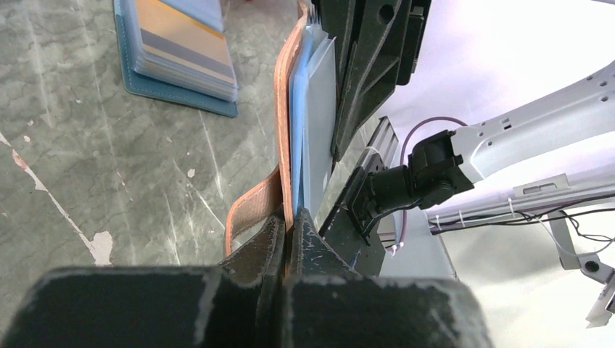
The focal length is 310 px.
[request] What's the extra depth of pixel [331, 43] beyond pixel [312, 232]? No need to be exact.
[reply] 4 centimeters.
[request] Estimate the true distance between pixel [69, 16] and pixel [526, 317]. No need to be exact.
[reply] 134 centimeters.
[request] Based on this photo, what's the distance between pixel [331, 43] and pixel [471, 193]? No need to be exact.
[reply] 74 centimeters.
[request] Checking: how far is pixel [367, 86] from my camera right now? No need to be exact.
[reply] 18 centimeters.
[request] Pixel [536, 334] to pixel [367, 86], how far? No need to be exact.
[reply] 128 centimeters.
